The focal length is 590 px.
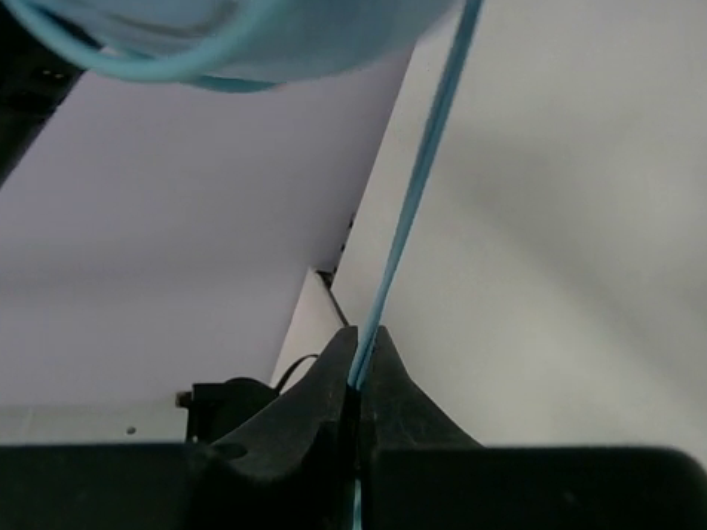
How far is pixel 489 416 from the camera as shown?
1.123 feet

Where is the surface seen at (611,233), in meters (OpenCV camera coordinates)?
(0.126, -0.015, 0.281)

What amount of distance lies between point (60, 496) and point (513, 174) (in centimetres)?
36.3

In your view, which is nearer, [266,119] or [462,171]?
[462,171]

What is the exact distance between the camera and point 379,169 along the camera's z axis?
1.931ft

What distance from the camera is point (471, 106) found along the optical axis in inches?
17.25

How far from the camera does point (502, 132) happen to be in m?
0.391

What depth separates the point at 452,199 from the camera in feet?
1.431

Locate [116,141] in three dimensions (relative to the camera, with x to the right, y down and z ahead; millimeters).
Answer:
(-240, -125, 606)

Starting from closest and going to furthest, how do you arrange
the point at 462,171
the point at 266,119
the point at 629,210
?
the point at 629,210 < the point at 462,171 < the point at 266,119

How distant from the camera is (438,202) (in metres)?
0.456

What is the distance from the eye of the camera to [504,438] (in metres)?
0.325

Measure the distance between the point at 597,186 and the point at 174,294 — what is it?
1.712 ft

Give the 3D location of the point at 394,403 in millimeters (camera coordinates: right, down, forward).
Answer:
(7, 22, 94)

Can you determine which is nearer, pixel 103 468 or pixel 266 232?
pixel 103 468

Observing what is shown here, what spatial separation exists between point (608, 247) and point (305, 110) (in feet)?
1.390

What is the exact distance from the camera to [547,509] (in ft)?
0.101

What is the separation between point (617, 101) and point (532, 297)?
0.113 metres

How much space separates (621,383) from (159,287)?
0.547 meters

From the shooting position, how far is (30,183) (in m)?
0.604

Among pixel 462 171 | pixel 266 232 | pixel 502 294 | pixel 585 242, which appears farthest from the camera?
pixel 266 232

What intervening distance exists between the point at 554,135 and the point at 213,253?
0.444m
